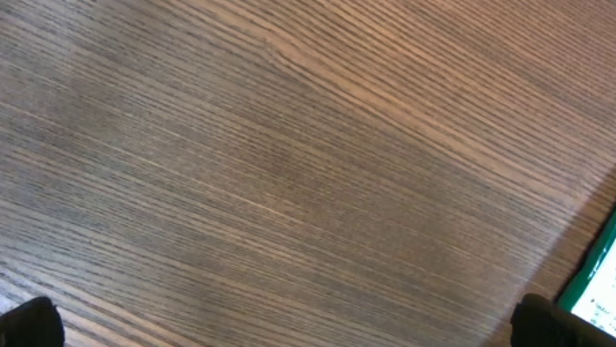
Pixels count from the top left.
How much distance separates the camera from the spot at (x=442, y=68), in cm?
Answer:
That's 19.9 cm.
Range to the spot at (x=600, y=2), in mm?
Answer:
The camera is 210 mm from the spot at (x=600, y=2).
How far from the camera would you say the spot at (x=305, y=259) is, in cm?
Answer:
19.7 cm or so.
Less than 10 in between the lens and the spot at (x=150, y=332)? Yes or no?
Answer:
Yes
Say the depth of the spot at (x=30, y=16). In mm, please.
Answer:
I'd estimate 166 mm.
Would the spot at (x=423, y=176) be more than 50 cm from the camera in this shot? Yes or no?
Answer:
No
